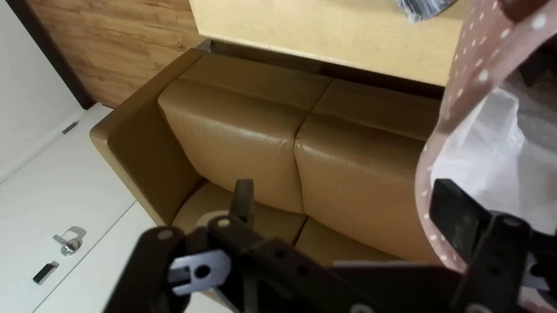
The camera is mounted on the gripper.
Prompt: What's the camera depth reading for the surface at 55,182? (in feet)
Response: 7.0

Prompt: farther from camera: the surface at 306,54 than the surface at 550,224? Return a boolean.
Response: true

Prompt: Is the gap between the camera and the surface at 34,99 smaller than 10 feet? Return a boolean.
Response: true

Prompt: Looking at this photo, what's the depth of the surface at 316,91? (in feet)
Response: 3.8

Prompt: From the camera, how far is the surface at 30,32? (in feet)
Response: 7.1

